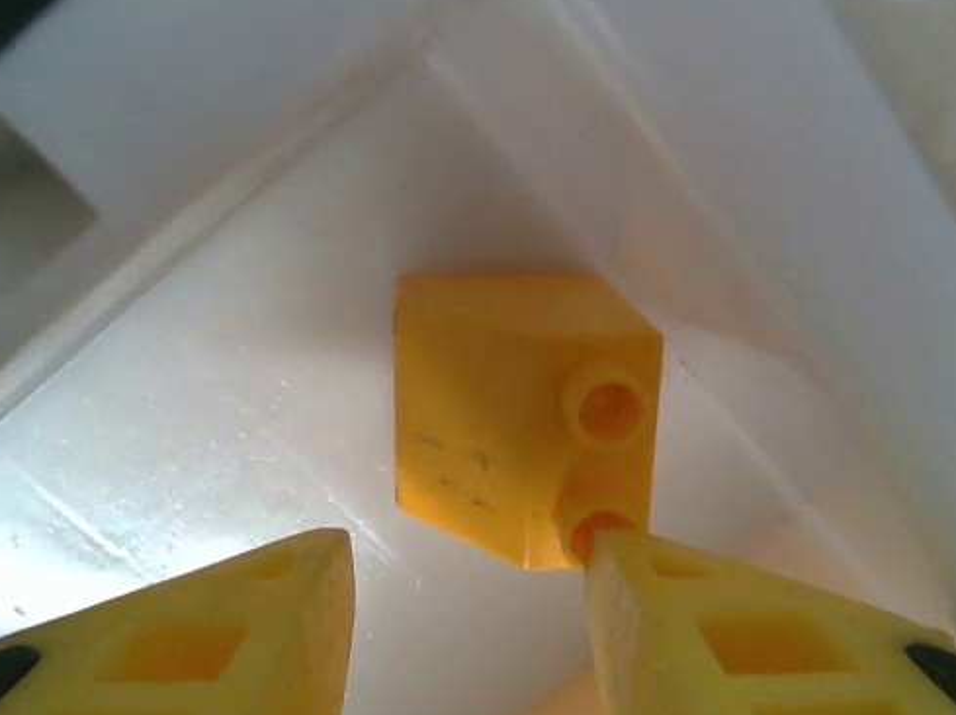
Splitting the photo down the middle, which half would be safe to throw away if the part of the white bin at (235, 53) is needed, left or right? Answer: right
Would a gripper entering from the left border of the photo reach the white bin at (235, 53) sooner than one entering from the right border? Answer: yes
